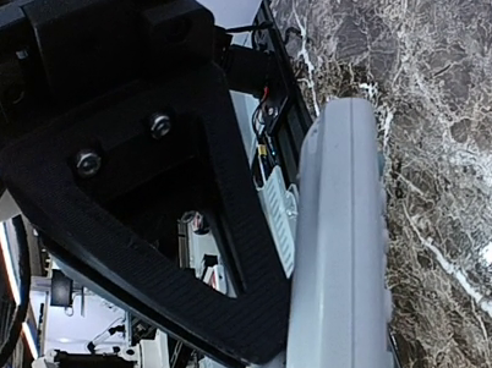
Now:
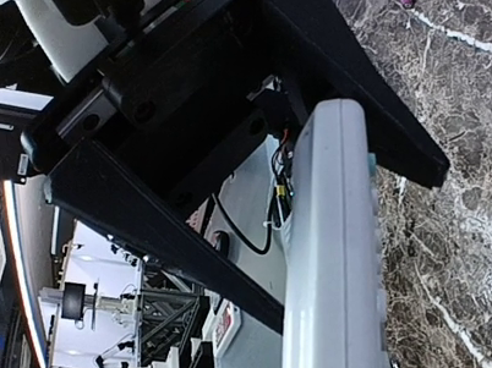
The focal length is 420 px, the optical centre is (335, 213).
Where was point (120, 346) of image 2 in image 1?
[111, 331]
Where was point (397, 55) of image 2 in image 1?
[377, 0]
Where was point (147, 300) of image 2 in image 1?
hidden
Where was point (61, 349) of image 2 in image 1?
[52, 337]
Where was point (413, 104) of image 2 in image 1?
[395, 45]
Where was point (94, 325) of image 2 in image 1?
[84, 311]
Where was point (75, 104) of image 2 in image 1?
moved
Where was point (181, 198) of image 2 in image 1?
moved
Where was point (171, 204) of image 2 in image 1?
moved
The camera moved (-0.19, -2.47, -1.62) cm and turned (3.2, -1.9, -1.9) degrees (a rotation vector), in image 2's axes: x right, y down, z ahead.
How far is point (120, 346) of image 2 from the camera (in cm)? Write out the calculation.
In image 1: (111, 331)
Lens distortion: too large to triangulate
Depth ≈ 311.7 cm
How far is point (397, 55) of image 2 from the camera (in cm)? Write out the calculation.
In image 1: (377, 0)
Lens distortion: too large to triangulate
Depth ≈ 36.9 cm
